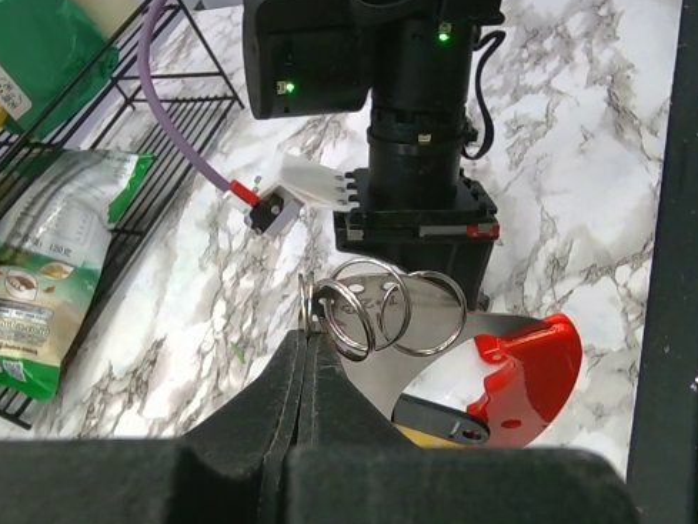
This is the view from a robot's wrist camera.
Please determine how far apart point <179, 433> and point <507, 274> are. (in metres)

0.283m

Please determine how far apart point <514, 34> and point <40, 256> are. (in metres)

0.522m

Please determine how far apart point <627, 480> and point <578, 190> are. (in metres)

0.227m

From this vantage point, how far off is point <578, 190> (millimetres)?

454mm

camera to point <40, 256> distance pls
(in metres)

0.488m

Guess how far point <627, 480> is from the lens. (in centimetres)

32.2cm

